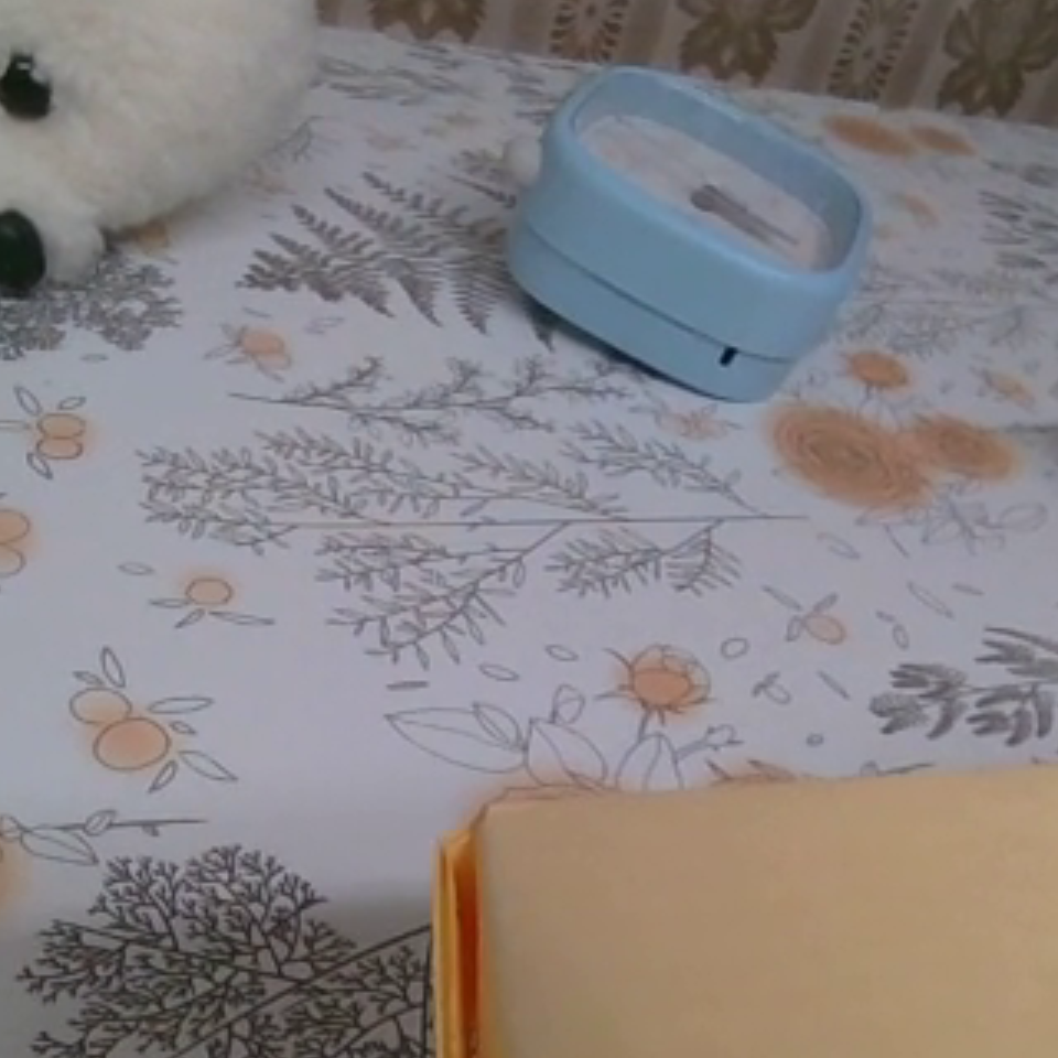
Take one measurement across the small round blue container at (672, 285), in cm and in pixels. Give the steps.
Real span ≈ 8.5 cm
Edges: (543, 158), (838, 313)
Span in pixels = √((838 - 543)² + (313 - 158)²) = 333 px
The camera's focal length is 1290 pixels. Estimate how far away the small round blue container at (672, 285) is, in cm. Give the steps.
Depth = focal length · real span / span in pixels = 1290 · 8.5 / 333 = 32.9 cm
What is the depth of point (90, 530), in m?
0.251
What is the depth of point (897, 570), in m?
0.306
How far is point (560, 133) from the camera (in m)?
0.322
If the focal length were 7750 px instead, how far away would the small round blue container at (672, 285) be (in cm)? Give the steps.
Depth = focal length · real span / span in pixels = 7750 · 8.5 / 333 = 197.8 cm
